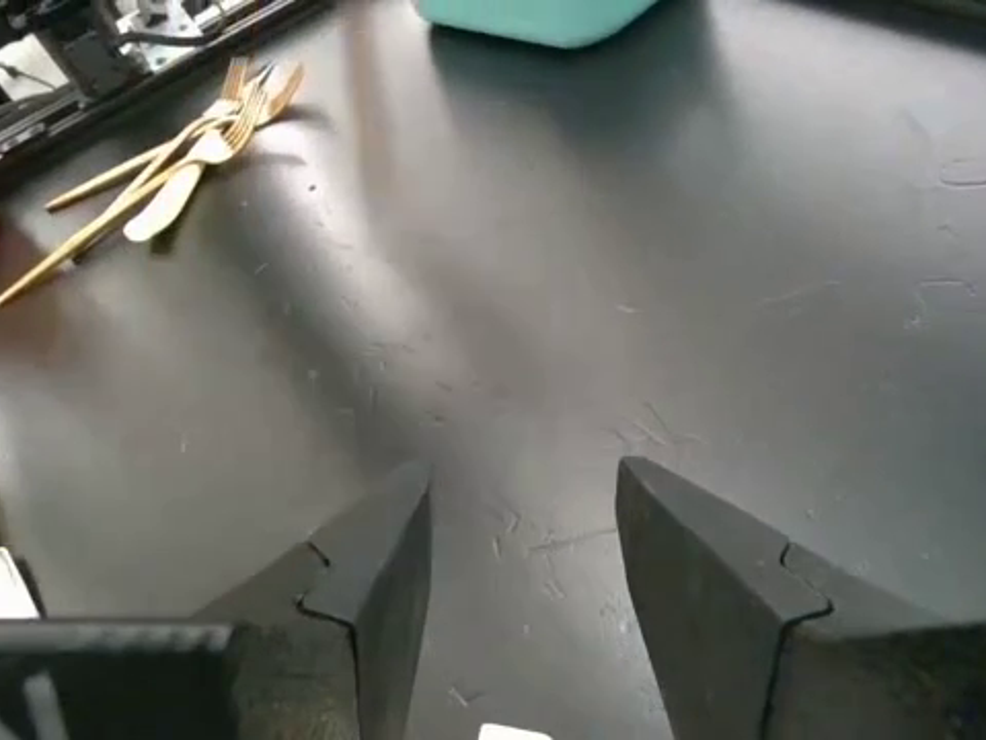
range to the handle at pixel [157, 216] ... 40.6 centimetres.
range to the gold fork at pixel [220, 146] ... 43.8 centimetres.
the handle at pixel [157, 216] left/right of gripper ... Left.
the gold fork at pixel [220, 146] sideways correction ... 17.1 centimetres to the left.
